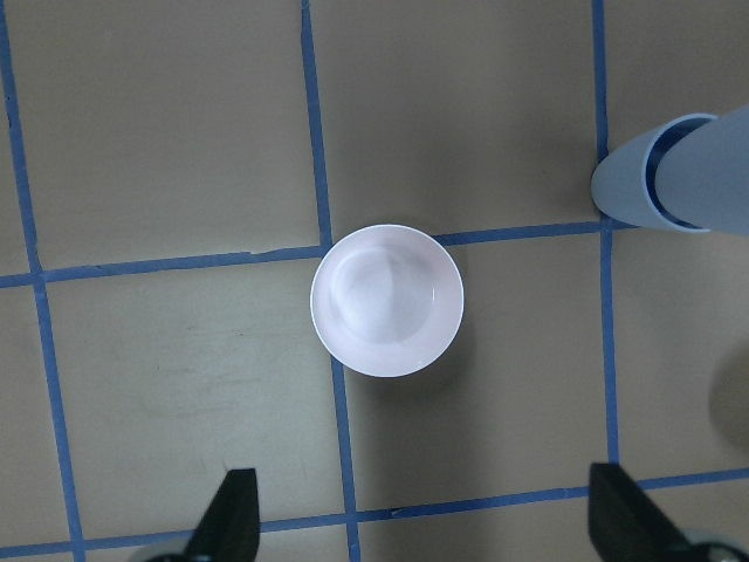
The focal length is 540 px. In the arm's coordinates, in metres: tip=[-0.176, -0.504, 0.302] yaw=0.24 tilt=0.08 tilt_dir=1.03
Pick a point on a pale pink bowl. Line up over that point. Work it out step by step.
Pale pink bowl: at (389, 299)
Going straight down, the gripper lands at: (375, 329)
Offset right in the picture ≈ 0.012 m
Offset up in the picture ≈ 0.026 m
Picture right, in the arm's axes = (cos(yaw), sin(yaw)) = (cos(0.24), sin(0.24)) = (0.971, 0.238)
Picture up, in the arm's axes = (-sin(yaw), cos(yaw)) = (-0.238, 0.971)
Move = offset right × picture right + offset up × picture up = 0.012 × (0.971, 0.238) + 0.026 × (-0.238, 0.971) = (0.005, 0.028) m
Goal = tip + move = (-0.176, -0.504) + (0.005, 0.028) = (-0.171, -0.476) m
Distance to move = √(0.005² + 0.028²) = 0.028 m
Lined up to begin with (within 0.02 m)? 0.028 ≥ 0.02, so no
